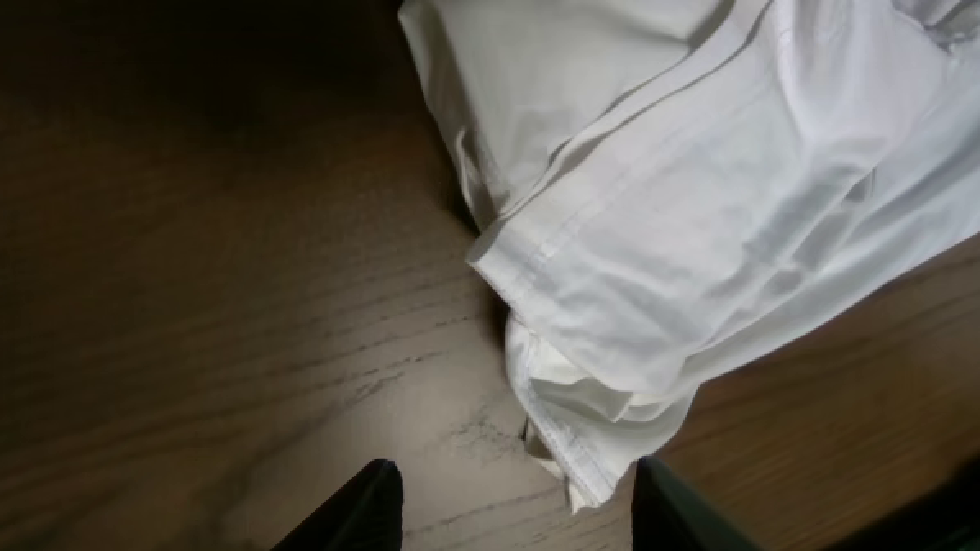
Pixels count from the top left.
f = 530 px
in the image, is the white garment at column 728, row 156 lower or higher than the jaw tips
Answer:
The white garment at column 728, row 156 is higher in the image.
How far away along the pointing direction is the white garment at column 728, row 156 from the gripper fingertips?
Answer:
124 millimetres in the pointing direction.
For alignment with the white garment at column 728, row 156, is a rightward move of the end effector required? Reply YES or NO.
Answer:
YES
